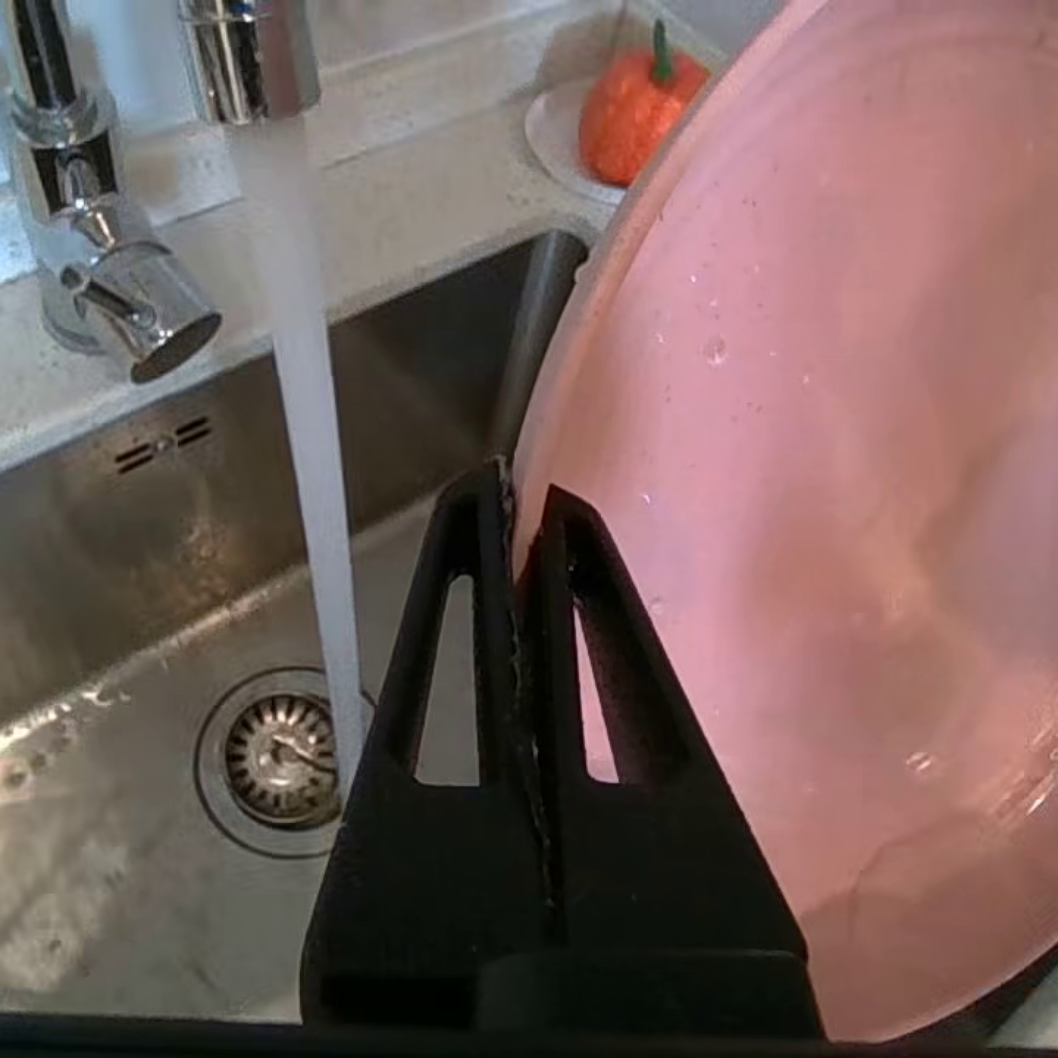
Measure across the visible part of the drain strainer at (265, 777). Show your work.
Real size ≈ 11.3 cm
Edge pixels: (257, 676), (272, 855)
Apparent size = √((272 - 257)² + (855 - 676)²) = 180 px
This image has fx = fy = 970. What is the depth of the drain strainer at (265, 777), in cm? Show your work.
Depth = focal length × real size / apparent size = 970 × 11.3 / 180 = 60.9 cm
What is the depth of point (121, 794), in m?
0.581
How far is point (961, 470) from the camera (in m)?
0.192
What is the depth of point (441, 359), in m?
0.575
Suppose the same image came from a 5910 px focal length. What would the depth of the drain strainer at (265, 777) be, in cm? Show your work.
Depth = focal length × real size / apparent size = 5910 × 11.3 / 180 = 371.0 cm
